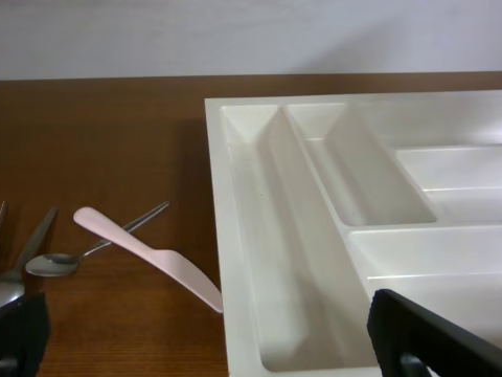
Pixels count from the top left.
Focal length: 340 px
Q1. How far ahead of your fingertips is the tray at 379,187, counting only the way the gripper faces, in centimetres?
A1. 23.3

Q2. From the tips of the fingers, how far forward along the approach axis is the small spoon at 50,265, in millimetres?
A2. 151

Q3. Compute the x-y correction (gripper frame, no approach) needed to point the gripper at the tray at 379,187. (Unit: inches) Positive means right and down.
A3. (6.6, 2.9)

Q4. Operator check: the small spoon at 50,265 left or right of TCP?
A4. left

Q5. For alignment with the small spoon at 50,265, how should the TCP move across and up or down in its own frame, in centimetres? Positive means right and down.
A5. (-13.2, 10.7)

